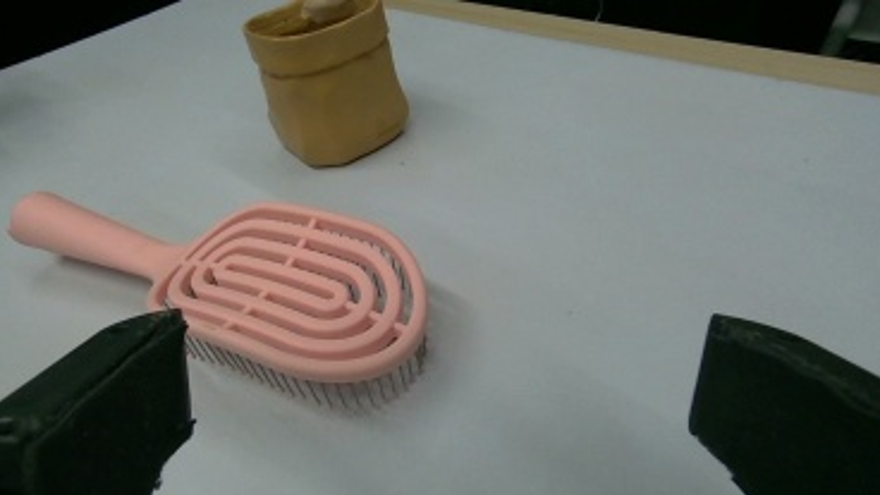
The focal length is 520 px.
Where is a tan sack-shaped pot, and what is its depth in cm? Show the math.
Pixel: (328, 77)
Endpoints: (266, 98), (390, 62)
Apparent size = sqrt((390 - 266)**2 + (98 - 62)**2) = 129 px
Actual size ~ 7.2 cm
Depth = focal length * actual size / apparent size = 520 * 7.2 / 129 = 29.0 cm
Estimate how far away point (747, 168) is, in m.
0.26
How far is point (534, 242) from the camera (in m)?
0.24
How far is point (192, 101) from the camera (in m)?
0.41
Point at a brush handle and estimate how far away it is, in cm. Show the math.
Pixel: (53, 225)
Endpoints: (87, 262), (102, 217)
Apparent size = sqrt((102 - 87)**2 + (262 - 217)**2) = 47 px
Actual size ~ 2.3 cm
Depth = focal length * actual size / apparent size = 520 * 2.3 / 47 = 25.4 cm
